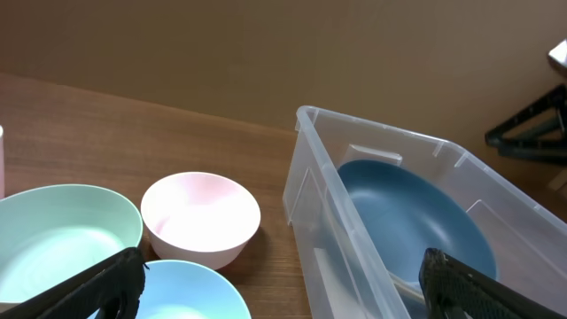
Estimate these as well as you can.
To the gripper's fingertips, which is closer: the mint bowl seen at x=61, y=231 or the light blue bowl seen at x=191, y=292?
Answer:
The light blue bowl.
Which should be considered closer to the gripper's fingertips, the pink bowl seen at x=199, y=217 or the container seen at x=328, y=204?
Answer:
The container.
